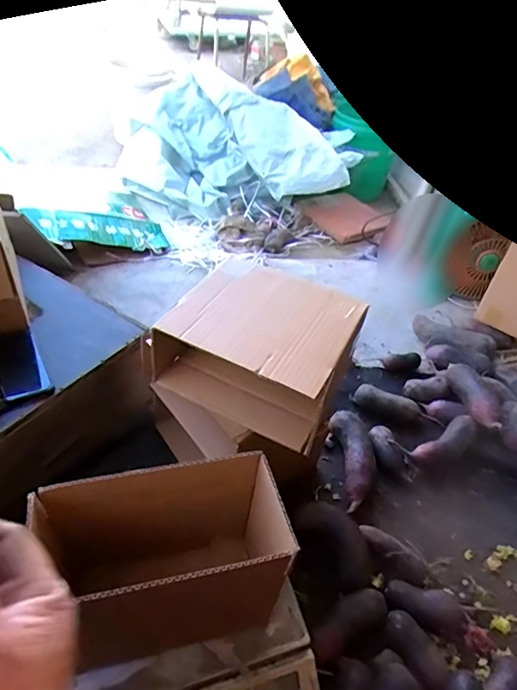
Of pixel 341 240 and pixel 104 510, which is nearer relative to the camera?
pixel 104 510

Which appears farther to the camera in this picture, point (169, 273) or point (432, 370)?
point (169, 273)

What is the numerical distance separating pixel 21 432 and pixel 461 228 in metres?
1.228

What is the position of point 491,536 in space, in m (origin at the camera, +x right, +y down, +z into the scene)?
(0.439, 0.360, 0.907)

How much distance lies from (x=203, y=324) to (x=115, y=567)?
0.359 m

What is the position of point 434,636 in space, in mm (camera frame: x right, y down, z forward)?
(275, 456, 755)

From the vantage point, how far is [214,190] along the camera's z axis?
1.808 metres

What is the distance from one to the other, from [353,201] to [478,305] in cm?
78.1

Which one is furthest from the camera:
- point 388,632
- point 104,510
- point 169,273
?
point 169,273

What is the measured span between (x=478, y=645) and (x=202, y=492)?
0.508 m

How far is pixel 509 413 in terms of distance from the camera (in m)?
1.026

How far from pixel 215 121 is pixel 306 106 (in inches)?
13.71

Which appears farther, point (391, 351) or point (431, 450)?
point (391, 351)

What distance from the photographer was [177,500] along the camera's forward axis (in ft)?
2.033

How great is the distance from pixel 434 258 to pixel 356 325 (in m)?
0.814

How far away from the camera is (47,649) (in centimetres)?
19.5

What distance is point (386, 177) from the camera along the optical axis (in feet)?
6.692

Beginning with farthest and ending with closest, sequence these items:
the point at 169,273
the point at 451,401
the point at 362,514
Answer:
the point at 169,273 > the point at 451,401 > the point at 362,514

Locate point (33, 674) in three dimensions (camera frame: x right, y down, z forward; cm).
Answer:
(-8.6, 12.6, 18.4)

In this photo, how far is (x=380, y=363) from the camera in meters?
1.230

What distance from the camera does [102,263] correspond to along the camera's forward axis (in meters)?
1.663

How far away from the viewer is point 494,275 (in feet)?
4.299

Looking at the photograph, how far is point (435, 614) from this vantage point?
0.771 m
